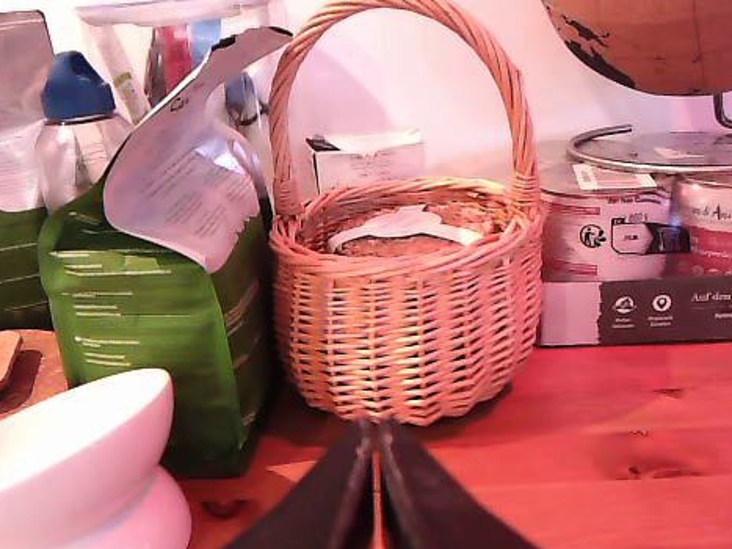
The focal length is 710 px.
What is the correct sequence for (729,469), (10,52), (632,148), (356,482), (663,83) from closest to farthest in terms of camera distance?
(356,482)
(729,469)
(10,52)
(663,83)
(632,148)

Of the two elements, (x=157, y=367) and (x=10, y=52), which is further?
(x=10, y=52)

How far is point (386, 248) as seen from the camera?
515 mm

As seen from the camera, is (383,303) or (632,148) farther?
(632,148)

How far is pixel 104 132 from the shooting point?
0.438 metres

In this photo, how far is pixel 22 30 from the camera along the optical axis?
501 mm

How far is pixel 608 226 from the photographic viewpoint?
19.94 inches

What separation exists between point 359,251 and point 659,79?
0.265 m

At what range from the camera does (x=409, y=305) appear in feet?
1.315

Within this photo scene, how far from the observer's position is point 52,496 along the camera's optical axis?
275 millimetres

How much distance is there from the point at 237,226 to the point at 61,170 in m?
0.125

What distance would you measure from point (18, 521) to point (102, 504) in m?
0.033

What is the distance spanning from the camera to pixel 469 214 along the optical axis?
1.782ft

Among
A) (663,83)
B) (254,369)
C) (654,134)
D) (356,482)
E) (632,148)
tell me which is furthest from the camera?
(654,134)

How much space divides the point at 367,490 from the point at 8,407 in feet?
1.276

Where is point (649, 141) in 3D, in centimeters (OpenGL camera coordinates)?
(24.3, 11.3, -61.8)

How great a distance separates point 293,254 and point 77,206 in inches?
4.83

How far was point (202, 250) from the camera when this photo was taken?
0.367m

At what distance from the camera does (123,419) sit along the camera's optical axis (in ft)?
0.992

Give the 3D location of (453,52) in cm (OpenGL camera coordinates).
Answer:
(8.5, 21.4, -69.1)

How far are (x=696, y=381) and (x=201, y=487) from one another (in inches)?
12.84

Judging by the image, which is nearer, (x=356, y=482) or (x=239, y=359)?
(x=356, y=482)

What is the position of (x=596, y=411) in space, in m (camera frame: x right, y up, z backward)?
(0.148, -0.088, -0.460)
